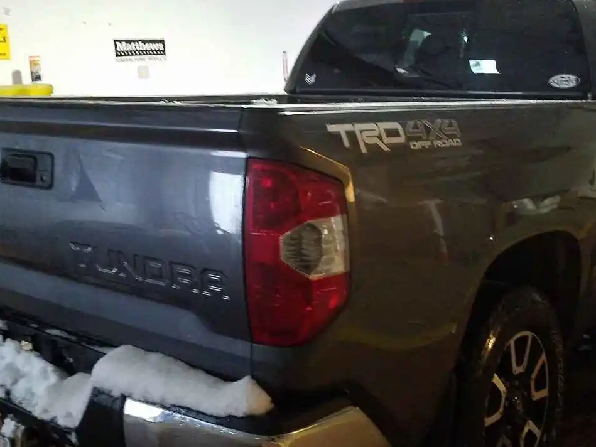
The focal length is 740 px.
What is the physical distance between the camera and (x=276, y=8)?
800cm

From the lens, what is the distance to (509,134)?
80.7 inches

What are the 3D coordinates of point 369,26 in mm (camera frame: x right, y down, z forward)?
(332, -912, 3443)

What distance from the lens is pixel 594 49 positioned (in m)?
2.86

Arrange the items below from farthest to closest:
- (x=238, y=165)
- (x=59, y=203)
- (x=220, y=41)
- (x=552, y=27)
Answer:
(x=220, y=41), (x=552, y=27), (x=59, y=203), (x=238, y=165)

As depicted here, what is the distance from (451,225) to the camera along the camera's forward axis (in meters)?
1.80

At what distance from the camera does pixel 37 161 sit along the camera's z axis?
192 centimetres

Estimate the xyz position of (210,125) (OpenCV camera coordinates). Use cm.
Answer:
(-18, -20, 153)

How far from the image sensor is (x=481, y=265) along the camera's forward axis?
1.91m

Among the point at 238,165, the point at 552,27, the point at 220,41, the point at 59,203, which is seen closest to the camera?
the point at 238,165

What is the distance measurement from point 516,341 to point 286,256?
41.5 inches

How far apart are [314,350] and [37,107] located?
3.27 ft

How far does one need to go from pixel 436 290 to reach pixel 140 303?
71 centimetres

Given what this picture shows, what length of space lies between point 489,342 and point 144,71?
526 cm

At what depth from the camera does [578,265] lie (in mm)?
2542

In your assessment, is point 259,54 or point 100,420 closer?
point 100,420

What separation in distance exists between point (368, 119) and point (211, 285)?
19.9 inches

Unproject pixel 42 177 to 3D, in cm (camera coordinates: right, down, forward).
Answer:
(-66, -12, 191)

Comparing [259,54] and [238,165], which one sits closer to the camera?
[238,165]

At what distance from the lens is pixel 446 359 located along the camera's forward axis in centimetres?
186

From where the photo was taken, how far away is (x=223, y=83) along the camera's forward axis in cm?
748

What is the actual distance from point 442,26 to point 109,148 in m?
1.94

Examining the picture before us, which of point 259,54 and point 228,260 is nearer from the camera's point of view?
point 228,260
